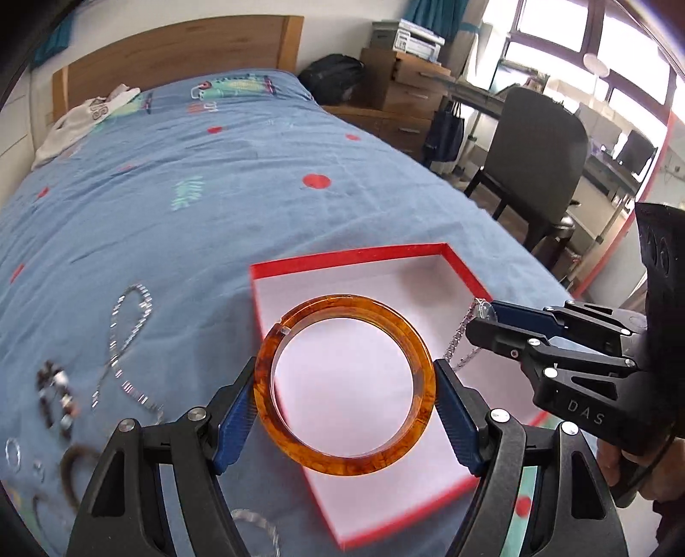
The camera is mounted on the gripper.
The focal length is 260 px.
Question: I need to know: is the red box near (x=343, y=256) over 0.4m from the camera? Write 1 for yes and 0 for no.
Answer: 0

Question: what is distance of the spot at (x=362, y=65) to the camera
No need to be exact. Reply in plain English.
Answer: The spot at (x=362, y=65) has a depth from the camera of 1.15m.

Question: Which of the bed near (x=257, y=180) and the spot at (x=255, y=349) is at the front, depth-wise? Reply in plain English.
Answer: Comparing the bed near (x=257, y=180) with the spot at (x=255, y=349), the nearer to the camera is the spot at (x=255, y=349).

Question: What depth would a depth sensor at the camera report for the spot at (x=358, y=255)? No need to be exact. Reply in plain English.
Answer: The distance between the lens and the spot at (x=358, y=255) is 0.24m.

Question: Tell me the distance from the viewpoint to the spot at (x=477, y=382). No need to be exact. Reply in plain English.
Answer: The spot at (x=477, y=382) has a depth from the camera of 0.21m.

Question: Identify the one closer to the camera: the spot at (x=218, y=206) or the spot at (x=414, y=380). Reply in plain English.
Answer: Of the spot at (x=414, y=380) and the spot at (x=218, y=206), the one nearer the lens is the spot at (x=414, y=380).

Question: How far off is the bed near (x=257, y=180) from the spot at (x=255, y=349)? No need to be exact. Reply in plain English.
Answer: The spot at (x=255, y=349) and the bed near (x=257, y=180) are 0.28m apart.

